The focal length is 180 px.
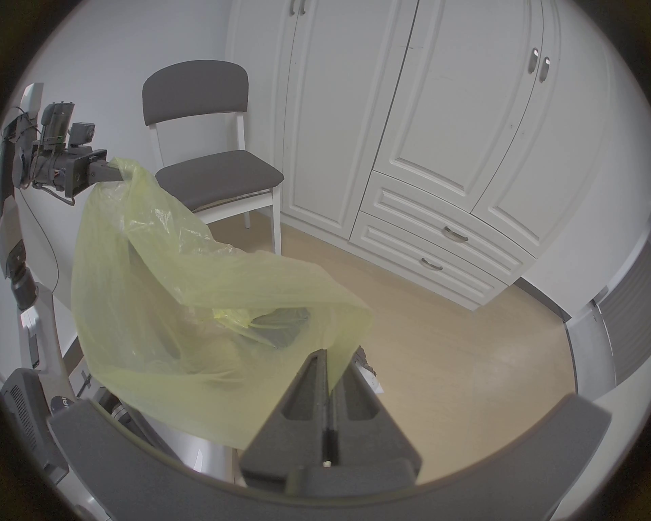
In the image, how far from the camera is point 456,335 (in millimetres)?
678

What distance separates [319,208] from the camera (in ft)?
2.682

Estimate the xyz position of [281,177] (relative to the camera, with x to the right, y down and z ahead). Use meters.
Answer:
(-0.124, -0.237, 0.462)

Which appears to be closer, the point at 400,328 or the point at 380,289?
the point at 400,328

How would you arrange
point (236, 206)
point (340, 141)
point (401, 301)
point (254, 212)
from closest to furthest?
point (236, 206) → point (340, 141) → point (401, 301) → point (254, 212)

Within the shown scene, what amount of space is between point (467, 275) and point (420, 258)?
0.795 feet

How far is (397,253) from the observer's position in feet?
2.562

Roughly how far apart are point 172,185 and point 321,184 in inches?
22.05

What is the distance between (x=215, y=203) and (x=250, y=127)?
55.2cm

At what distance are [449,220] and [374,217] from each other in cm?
29.9

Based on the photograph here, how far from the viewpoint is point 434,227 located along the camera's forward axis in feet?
2.037

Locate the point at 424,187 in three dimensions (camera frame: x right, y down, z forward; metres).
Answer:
(0.353, -0.261, 0.551)

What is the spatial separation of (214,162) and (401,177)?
0.654 meters

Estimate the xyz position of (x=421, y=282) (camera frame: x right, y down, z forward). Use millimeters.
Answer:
(489, 106, 825)

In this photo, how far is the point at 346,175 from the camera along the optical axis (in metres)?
0.658

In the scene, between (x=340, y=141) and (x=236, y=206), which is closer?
(x=236, y=206)

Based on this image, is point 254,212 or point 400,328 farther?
point 254,212

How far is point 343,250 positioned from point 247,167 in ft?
2.023

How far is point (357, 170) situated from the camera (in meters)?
0.623

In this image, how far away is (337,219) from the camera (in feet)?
2.669

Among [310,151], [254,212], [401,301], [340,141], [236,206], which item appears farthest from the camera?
[254,212]

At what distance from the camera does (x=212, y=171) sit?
428 mm

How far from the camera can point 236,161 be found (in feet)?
1.642
